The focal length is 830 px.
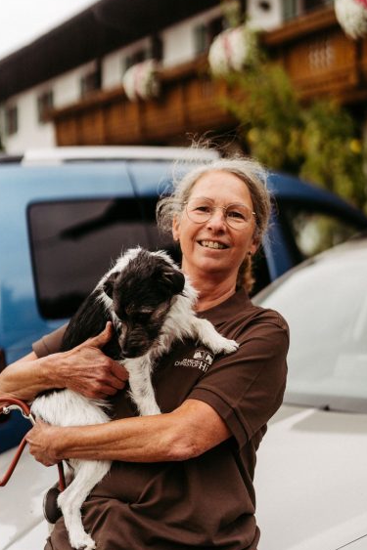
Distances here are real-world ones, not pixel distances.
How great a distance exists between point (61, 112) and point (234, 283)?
22.6 meters

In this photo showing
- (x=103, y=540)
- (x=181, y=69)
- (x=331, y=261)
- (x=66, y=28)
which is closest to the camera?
(x=103, y=540)

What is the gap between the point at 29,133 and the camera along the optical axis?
98.2ft

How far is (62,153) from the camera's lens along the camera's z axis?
201 inches

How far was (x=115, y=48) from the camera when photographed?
24209 millimetres

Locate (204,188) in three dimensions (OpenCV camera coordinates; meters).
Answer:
(0.06, -0.27, 2.55)

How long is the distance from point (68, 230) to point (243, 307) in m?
2.50

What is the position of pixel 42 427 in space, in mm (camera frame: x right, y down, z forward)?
(-388, 420, 2286)

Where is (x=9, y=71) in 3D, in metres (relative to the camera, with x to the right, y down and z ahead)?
(-6.25, -7.30, 29.86)

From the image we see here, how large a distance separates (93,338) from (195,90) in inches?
627

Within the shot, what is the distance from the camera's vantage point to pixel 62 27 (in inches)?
922

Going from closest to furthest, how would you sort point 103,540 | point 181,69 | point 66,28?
point 103,540, point 181,69, point 66,28

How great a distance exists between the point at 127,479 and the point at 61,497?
9.8 inches

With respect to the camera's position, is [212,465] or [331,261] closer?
[212,465]

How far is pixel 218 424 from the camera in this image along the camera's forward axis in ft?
6.87

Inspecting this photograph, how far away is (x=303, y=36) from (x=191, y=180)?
1245 cm

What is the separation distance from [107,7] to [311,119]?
10.7 metres

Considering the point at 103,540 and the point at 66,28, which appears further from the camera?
the point at 66,28

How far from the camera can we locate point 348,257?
416 centimetres

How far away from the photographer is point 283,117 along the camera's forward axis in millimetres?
12139

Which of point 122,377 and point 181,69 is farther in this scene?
point 181,69

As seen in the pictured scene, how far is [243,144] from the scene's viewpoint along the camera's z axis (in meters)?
17.4

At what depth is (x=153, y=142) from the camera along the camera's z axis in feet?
67.9
